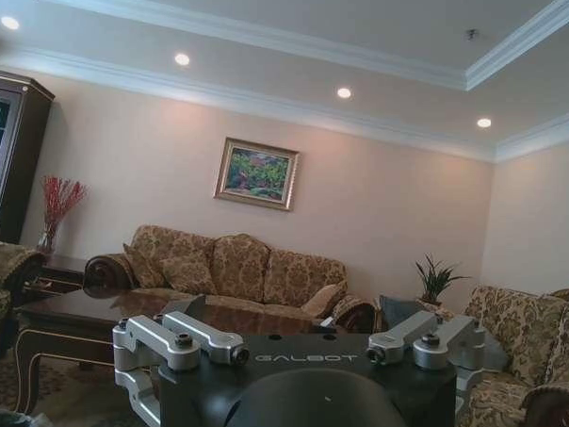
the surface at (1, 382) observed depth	193 cm
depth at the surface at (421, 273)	404 cm
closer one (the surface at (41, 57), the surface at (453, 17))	the surface at (453, 17)
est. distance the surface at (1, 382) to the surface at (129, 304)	78 cm
